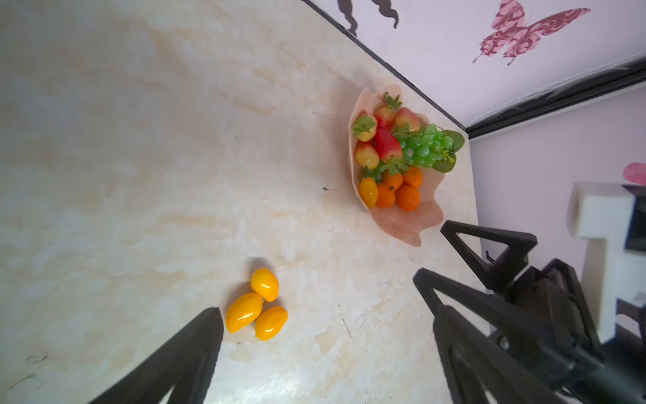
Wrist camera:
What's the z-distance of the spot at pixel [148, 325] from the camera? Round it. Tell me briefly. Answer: 20 cm.
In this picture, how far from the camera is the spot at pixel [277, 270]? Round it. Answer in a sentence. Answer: The spot at pixel [277, 270] sits about 27 cm away.
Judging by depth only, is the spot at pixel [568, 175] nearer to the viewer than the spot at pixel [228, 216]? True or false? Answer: False
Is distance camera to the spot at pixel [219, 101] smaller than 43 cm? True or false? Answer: True
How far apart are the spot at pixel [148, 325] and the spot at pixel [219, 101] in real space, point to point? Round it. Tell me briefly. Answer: Around 22 cm.
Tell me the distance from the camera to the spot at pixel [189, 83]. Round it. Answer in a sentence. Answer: That's 25 cm.
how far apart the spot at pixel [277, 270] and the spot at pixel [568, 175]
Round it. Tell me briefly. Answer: Somewhere around 79 cm.
